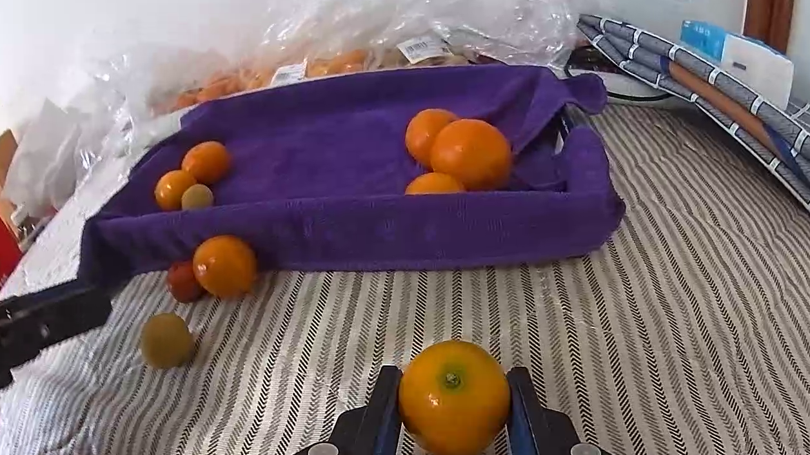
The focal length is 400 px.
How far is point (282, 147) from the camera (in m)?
0.292
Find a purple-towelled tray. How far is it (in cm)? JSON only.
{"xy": [381, 231], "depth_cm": 17.6}
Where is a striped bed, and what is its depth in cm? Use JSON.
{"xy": [704, 354], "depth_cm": 14.3}
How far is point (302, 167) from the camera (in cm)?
26.3
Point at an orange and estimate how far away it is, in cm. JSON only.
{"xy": [454, 406], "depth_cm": 9.7}
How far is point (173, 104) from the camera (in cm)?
35.3
